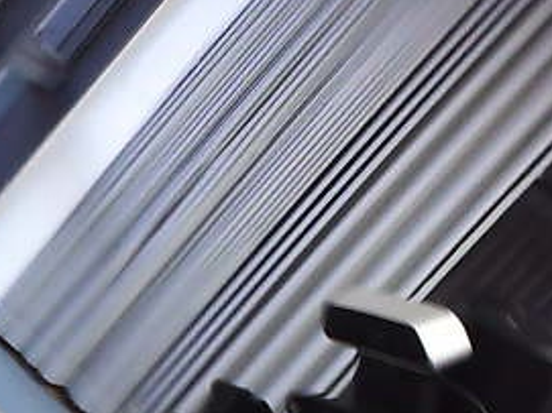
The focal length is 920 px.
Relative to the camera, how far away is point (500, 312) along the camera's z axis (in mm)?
468

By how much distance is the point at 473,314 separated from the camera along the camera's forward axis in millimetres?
469

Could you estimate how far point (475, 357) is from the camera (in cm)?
45.9

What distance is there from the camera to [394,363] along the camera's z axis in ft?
1.51
